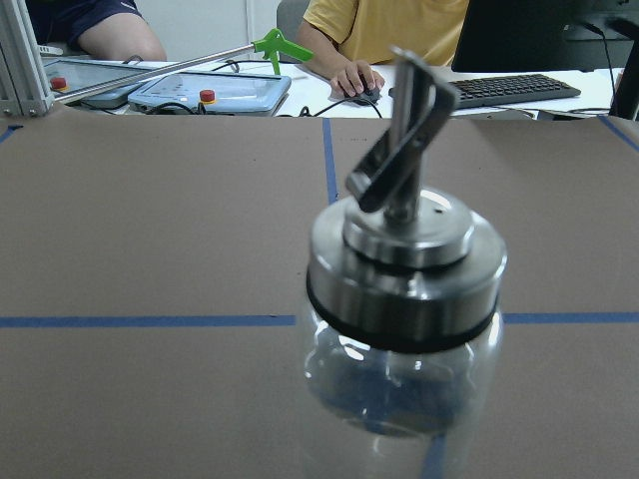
Input: Along the viewing direction, how far away is point (358, 392) (mm)?
Output: 121
Input: Check the photo: how much farther is point (445, 51) than point (290, 427) (mm)?
Output: 1008
Input: Estimate the distance between the camera and point (260, 204). [mm]
Output: 455
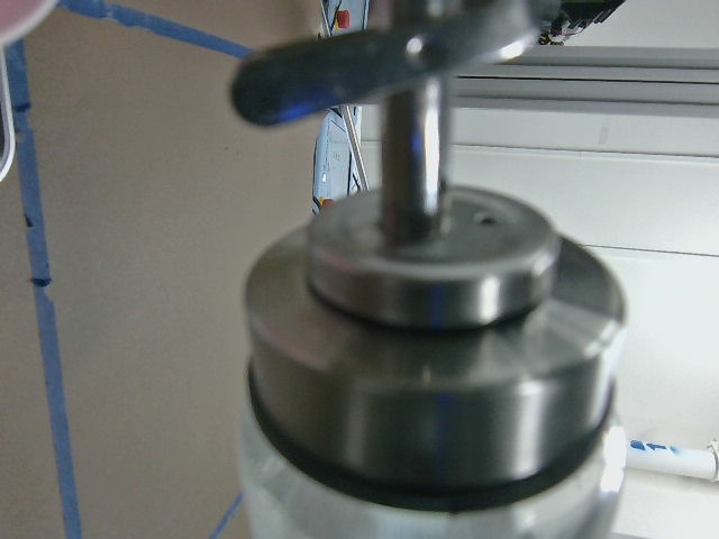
Input: Along the viewing direction, how far away is point (105, 198) (mm)?
Output: 277
Input: Check the photo: how much farther is point (11, 382) than point (411, 26) (mm)?
Output: 97
Input: Estimate the distance between the camera and point (581, 367). [mm]
Output: 180
